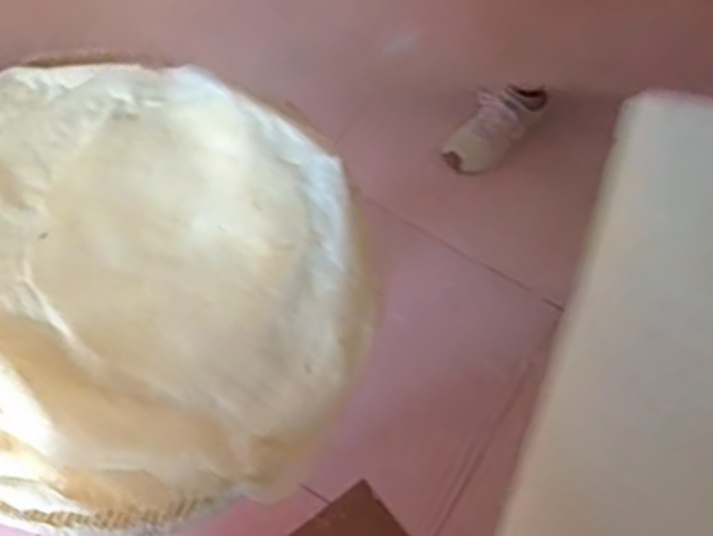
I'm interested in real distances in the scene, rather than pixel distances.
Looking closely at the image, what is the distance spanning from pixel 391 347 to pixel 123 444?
63.0 cm

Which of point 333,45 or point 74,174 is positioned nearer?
point 333,45

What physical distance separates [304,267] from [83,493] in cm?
30.6

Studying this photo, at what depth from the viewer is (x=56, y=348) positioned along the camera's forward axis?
0.860 m

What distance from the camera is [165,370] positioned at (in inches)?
34.81

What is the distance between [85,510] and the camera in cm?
83.9

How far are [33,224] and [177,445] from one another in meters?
0.283

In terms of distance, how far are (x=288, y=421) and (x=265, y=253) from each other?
0.173m

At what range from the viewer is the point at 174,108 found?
3.259 feet

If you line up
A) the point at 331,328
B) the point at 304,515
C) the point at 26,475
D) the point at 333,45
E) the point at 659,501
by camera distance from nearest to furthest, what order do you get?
the point at 333,45 < the point at 659,501 < the point at 26,475 < the point at 331,328 < the point at 304,515

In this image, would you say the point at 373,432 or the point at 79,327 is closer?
the point at 79,327

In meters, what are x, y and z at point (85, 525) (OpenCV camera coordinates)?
(-0.254, 0.241, 0.849)

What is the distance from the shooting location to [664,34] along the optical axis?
0.132 meters

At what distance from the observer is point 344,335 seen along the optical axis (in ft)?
3.052

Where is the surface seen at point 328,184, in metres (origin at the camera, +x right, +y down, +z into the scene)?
(-0.029, -0.086, 0.955)

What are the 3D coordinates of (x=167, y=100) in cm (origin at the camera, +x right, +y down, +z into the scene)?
(-20.6, -18.1, 99.6)

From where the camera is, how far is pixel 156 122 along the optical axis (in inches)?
39.03

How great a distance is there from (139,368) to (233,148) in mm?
258

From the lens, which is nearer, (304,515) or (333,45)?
(333,45)

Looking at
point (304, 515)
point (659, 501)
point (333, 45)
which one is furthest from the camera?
point (304, 515)

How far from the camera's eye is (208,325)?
0.911m

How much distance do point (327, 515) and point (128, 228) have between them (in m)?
0.620

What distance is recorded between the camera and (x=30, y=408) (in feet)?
2.693
